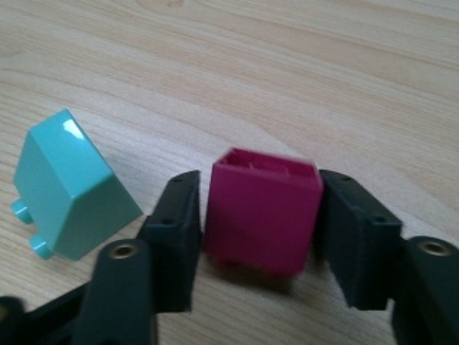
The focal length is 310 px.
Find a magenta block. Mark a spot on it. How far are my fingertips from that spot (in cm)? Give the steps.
Where the fingertips would meet: at (256, 191), depth ≈ 11.2 cm
Magenta block: at (261, 212), depth ≈ 8.2 cm
Forward = object depth - fingertip depth = 8.2 - 11.2 = -3.0 cm
Right of the fingertips ≈ -0.1 cm
Down from the fingertips ≈ 0.4 cm
Total distance = sqrt(forward^2 + right^2 + down^2) = sqrt((-3.0)^2 + (-0.1)^2 + 0.4^2) = 3.0 cm
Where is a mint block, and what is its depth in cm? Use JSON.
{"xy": [72, 187], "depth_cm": 8.8}
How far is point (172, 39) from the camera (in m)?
0.160
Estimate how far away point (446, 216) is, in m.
0.113
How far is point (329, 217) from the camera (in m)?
0.084
